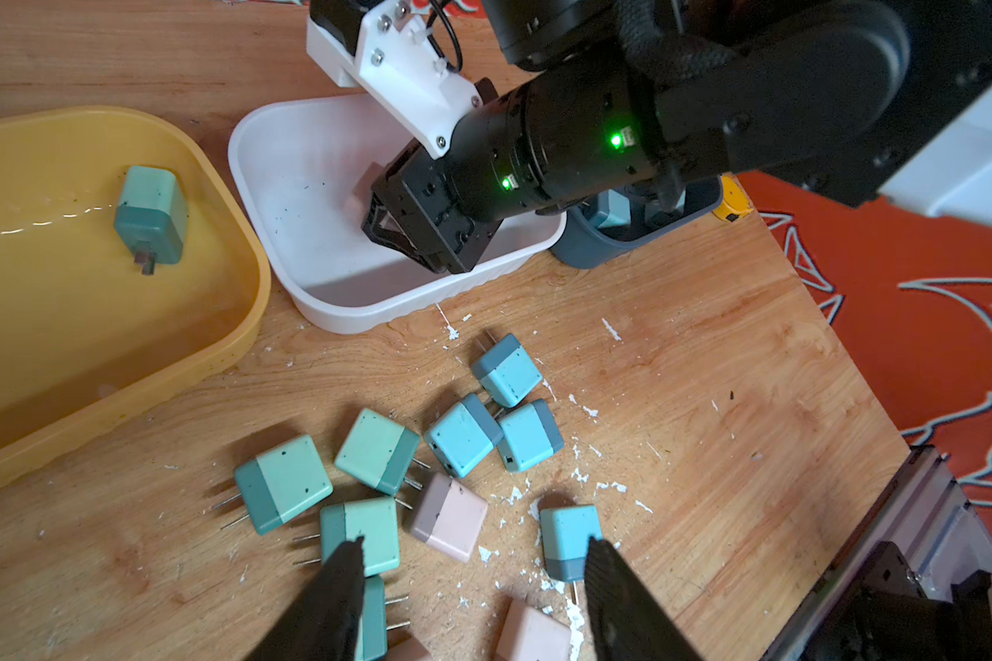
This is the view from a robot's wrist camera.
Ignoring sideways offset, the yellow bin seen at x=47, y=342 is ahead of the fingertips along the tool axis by 148 mm.
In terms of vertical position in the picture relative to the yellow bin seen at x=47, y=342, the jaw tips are further down.
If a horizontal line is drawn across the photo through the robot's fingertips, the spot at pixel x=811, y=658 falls below it.
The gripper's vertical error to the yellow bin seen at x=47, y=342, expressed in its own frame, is 23 mm down.
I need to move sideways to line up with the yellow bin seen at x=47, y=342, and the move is 256 mm to the left.
